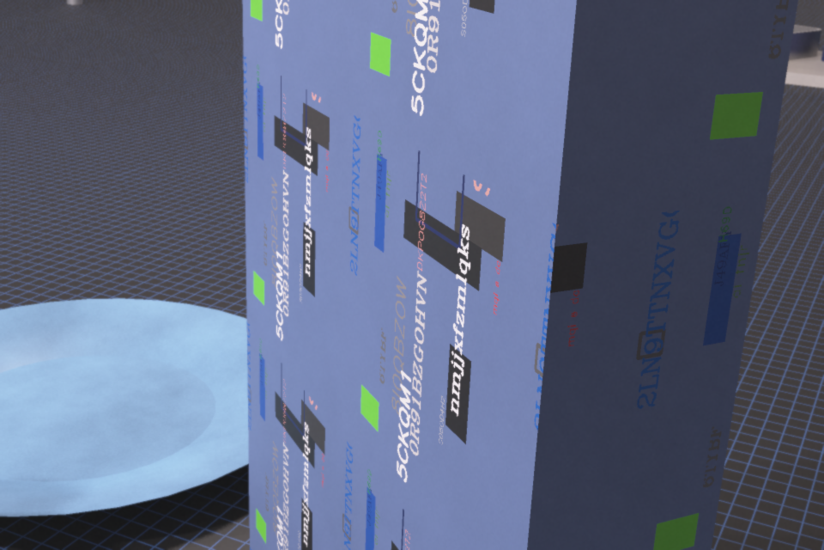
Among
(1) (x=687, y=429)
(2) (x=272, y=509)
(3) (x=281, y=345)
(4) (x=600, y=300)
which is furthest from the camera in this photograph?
(2) (x=272, y=509)

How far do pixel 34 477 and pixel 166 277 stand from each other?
0.270 metres

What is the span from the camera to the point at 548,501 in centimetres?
23.8

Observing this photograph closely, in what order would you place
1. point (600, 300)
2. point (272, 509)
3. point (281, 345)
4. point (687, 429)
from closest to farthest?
point (600, 300), point (687, 429), point (281, 345), point (272, 509)

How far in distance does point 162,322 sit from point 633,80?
1.578 feet

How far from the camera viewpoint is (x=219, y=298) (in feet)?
2.371

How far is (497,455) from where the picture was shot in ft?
0.811

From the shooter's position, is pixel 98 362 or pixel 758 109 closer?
pixel 758 109

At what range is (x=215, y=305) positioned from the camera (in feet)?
2.334

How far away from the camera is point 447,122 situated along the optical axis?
25.0 cm

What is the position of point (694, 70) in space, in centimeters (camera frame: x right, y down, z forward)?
(5.6, -4.0, 21.6)

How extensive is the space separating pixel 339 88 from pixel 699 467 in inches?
5.49

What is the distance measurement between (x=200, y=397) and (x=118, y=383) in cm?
4.8

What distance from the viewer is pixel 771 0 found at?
0.718 feet

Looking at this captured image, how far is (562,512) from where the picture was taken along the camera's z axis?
0.241 metres

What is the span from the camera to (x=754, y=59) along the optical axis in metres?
0.222

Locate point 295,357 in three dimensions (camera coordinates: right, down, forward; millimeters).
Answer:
(-39, 27, 369)

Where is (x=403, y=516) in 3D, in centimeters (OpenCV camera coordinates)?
(-0.2, 6.6, 30.1)

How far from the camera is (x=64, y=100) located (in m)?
1.271

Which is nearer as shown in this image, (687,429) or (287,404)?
(687,429)

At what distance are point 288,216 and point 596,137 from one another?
0.166 meters

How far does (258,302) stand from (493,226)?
0.181 meters
